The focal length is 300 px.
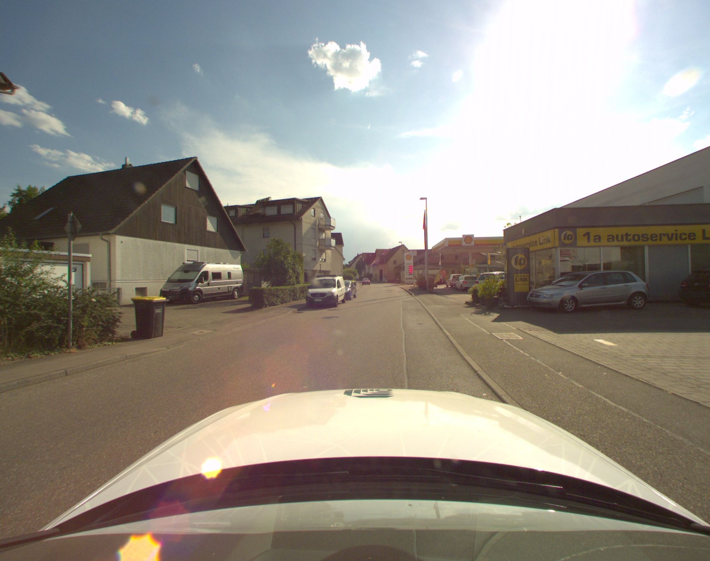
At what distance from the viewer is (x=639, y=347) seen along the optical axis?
5616mm

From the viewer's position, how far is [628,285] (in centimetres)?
1077

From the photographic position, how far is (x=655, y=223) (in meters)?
12.5

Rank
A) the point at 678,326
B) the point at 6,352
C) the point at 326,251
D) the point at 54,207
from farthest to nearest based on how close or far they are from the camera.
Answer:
1. the point at 326,251
2. the point at 54,207
3. the point at 678,326
4. the point at 6,352

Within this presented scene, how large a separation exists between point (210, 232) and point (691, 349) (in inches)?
998

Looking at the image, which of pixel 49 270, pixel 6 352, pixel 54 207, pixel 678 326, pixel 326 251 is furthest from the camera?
pixel 326 251

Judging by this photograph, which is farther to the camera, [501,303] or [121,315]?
[501,303]

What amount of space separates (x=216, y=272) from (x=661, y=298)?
2359 centimetres

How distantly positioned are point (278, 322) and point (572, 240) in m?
12.8

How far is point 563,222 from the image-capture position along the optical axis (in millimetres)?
12911

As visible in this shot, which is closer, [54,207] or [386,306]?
[386,306]

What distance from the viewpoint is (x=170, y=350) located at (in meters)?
6.67

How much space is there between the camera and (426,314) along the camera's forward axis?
12.3m

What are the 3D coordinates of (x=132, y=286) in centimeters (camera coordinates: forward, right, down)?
(1774, -1294, 35)

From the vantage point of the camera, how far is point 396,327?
366 inches

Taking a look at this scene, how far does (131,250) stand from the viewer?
58.2 feet

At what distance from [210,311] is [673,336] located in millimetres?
16439

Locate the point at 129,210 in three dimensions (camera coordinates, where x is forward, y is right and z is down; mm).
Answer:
(17923, -13279, -4070)

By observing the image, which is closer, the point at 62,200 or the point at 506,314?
the point at 506,314

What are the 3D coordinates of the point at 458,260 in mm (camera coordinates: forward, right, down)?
(76472, 26891, -5230)

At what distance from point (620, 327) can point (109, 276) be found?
893 inches

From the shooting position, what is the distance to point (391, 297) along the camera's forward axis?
2466 centimetres

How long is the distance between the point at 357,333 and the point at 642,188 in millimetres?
19457
